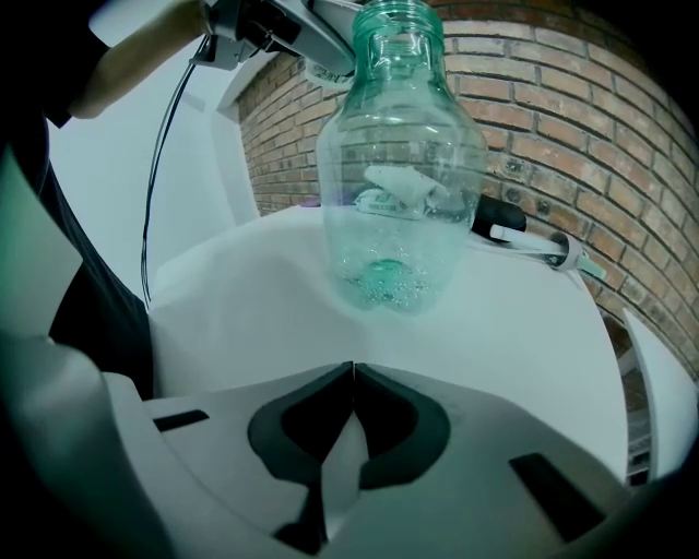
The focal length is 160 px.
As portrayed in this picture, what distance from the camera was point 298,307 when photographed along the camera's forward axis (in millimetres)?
156

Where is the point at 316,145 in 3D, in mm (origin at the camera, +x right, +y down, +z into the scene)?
(-140, -516, 494)

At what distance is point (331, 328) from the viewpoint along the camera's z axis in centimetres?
13.6

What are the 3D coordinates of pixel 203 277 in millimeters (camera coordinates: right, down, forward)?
(-253, -12, 220)

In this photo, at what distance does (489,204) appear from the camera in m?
0.228

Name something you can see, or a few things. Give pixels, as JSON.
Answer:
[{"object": "jar", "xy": [399, 164]}]

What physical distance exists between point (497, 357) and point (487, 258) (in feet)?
0.539

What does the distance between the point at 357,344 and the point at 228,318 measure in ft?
0.458

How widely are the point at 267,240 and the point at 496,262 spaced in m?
0.396

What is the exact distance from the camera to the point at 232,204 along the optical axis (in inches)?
37.87

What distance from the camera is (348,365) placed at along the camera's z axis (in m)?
0.101

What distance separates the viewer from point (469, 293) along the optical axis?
0.510ft

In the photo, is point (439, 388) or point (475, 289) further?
point (475, 289)

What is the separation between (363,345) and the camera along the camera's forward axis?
0.401ft

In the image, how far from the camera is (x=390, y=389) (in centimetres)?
7.2

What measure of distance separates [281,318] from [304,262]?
0.309ft

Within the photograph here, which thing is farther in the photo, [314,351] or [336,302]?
[336,302]

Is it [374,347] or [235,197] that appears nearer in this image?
[374,347]
